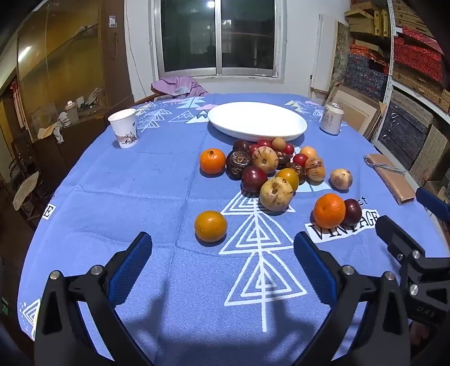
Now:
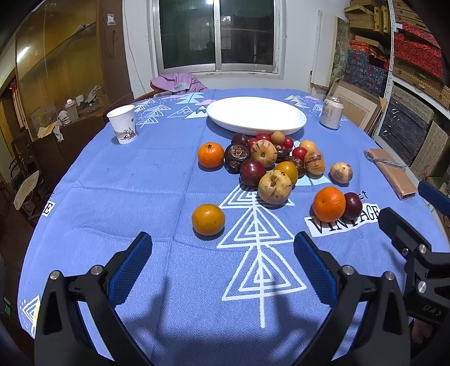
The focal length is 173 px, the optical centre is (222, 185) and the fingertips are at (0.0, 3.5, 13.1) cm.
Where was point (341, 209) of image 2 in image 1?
[341, 215]
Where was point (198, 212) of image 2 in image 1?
[200, 219]
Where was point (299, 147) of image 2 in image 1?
[300, 154]
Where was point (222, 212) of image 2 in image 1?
[224, 219]
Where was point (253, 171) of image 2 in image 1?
[255, 178]
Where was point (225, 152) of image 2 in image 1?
[227, 159]
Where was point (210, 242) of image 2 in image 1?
[213, 248]
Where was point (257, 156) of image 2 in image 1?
[259, 162]
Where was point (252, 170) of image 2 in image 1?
[254, 177]
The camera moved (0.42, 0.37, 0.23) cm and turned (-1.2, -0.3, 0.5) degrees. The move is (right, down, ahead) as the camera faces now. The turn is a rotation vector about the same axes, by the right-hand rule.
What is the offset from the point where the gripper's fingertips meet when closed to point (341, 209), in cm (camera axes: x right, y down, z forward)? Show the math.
Same point in image 1: (341, 215)
Lens distortion: too large to triangulate
Estimated depth ≈ 17.9 cm
Right of the camera ≈ 15.0 cm
Down from the camera ≈ 2.9 cm
Offset = (right, down, depth) − fingertips = (15.0, 2.9, 17.9) − (0.0, 3.5, 13.1) = (15.0, -0.6, 4.8) cm
If I closed now, would that point be between the fingertips? no
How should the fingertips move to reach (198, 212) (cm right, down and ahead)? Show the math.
Same point in image 1: (200, 219)
Lens distortion: small
With the camera's turn undone = (200, 219) rotated by (1.2, 0.3, -0.5) degrees = (201, 215)
Disparity in x = 201 − 198 = 3 px, too small to triangulate
Estimated depth ≈ 18.7 cm
Right of the camera = (x − centre x) × depth / focal length = (198 − 222) × 18.7 / 173 = -2.6 cm
Down from the camera = (y − centre y) × depth / focal length = (212 − 185) × 18.7 / 173 = 2.9 cm
Offset = (right, down, depth) − fingertips = (-2.6, 2.9, 18.7) − (0.0, 3.5, 13.1) = (-2.6, -0.6, 5.6) cm
If I closed now, would that point be between the fingertips? no
